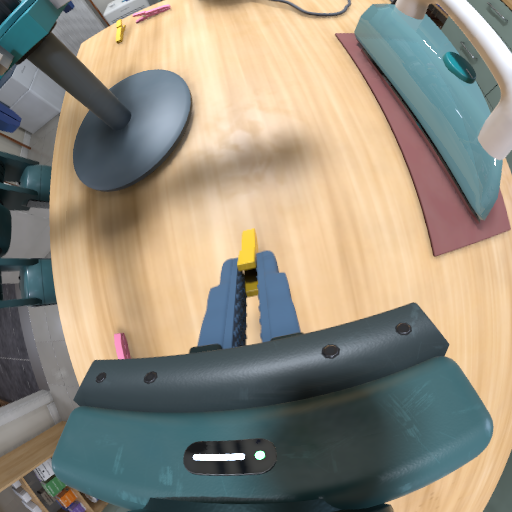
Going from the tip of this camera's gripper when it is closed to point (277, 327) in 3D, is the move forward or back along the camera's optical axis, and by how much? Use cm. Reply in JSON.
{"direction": "back", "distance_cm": 6.7}

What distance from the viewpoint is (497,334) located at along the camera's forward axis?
186 millimetres

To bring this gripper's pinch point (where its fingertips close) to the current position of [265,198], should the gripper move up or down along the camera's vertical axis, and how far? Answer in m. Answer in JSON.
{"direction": "up", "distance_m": 0.062}

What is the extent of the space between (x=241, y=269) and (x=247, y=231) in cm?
6.2

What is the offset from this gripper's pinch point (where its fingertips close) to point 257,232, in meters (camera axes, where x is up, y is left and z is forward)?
(0.030, -0.004, 0.071)

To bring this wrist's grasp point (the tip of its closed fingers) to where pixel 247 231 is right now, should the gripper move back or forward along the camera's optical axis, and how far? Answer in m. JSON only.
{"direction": "forward", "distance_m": 0.037}

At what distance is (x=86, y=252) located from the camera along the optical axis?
0.801 feet

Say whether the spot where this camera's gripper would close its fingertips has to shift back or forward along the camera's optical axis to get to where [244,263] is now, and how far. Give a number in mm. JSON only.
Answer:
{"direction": "back", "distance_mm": 20}

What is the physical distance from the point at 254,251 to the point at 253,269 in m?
0.013

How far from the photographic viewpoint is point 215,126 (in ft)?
0.773

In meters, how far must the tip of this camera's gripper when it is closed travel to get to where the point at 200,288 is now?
0.092

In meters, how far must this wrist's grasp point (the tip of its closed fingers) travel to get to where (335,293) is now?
0.101

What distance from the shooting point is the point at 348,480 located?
27mm

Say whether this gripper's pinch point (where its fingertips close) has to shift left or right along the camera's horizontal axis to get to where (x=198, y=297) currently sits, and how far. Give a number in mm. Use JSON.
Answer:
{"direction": "left", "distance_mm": 52}

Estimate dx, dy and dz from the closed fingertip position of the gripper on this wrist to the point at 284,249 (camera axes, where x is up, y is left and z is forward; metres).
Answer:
(0.014, -0.029, 0.068)

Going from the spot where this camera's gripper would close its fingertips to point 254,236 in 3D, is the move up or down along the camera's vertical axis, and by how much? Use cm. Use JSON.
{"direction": "up", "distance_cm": 2.2}

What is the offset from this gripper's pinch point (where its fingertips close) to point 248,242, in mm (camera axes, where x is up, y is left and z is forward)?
(17, 2, 17)

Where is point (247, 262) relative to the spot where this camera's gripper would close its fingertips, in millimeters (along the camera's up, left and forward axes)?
(4, 2, -20)

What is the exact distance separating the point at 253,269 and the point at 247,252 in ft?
0.042

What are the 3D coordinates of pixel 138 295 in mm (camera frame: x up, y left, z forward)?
(-41, 123, 233)
